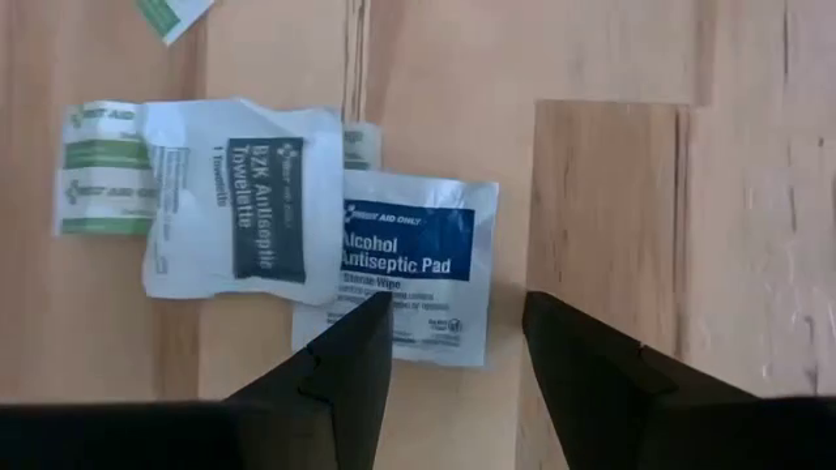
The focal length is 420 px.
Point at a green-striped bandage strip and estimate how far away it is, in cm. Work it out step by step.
Pixel: (106, 170)
Edges: (105, 101), (105, 233)
Size in pixels = 233 - 101 = 132 px
Real size ≈ 3.5 cm
Distance from the camera = focal length · real size / size in pixels = 420 · 3.5 / 132 = 11.1 cm
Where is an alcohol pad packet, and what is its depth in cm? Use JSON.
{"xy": [417, 261], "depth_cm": 10.6}
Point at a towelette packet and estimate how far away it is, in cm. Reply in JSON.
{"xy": [242, 203], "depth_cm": 10.5}
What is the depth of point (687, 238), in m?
0.106
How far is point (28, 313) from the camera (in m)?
0.116
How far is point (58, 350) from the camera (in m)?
0.116
